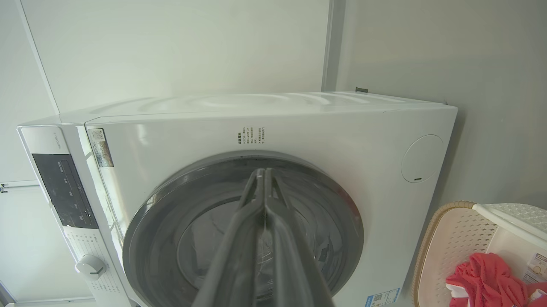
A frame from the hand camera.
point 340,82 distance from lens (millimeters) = 1014
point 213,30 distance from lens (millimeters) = 842
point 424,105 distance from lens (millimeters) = 458
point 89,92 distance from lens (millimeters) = 869
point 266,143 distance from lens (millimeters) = 393
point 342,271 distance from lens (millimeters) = 516
